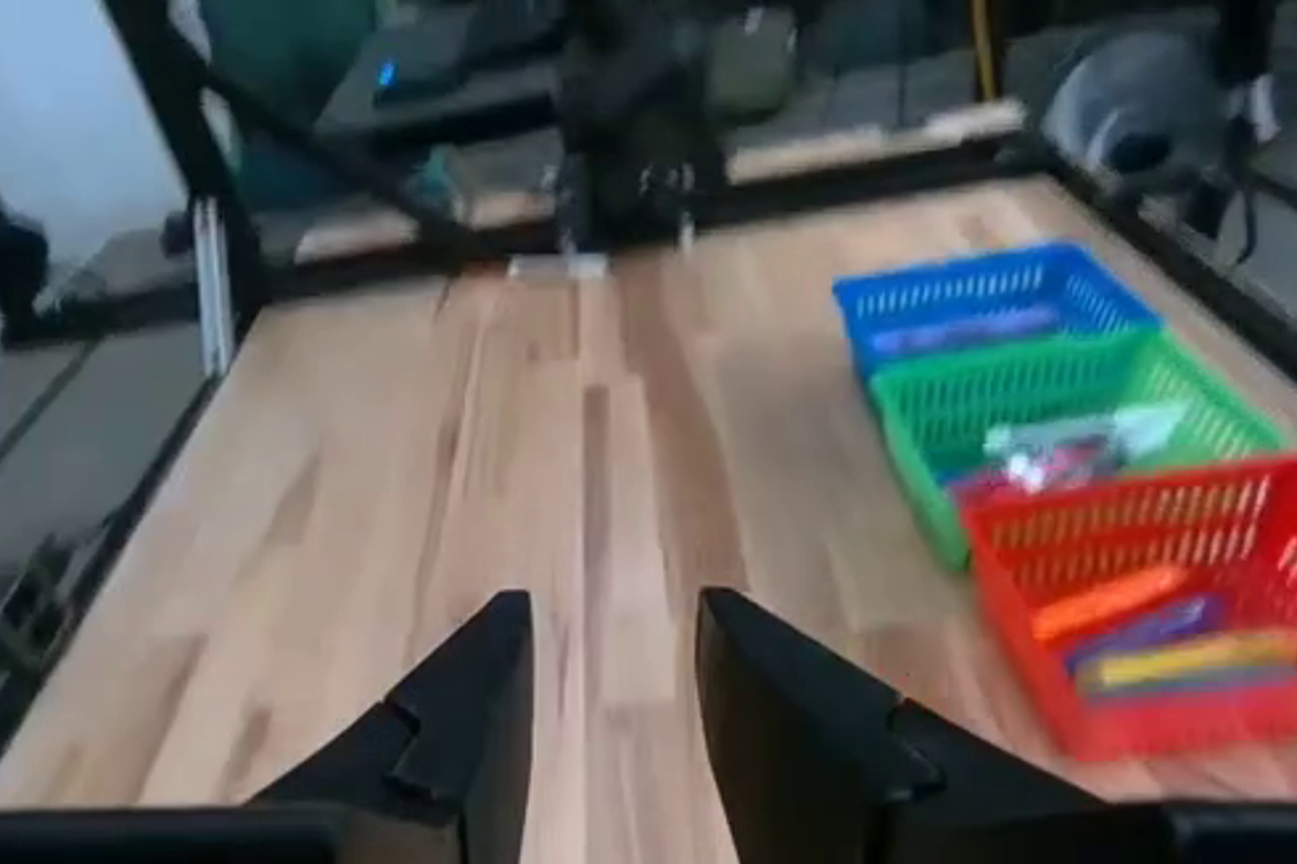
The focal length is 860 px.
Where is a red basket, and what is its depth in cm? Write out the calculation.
Position in the image: (1261, 519)
Edge pixels: (1162, 474), (1197, 746)
Apparent size = sqrt((1197 - 1162)^2 + (746 - 474)^2) = 274 px
Actual size ≈ 11.7 cm
Depth = focal length * actual size / apparent size = 860 * 11.7 / 274 = 36.7 cm
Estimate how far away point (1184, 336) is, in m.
0.531
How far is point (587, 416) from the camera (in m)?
0.593
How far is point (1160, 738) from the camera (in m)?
0.324
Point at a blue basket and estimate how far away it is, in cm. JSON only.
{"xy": [1044, 276], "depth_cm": 54.6}
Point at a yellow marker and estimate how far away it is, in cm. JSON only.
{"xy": [1261, 646], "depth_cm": 35.3}
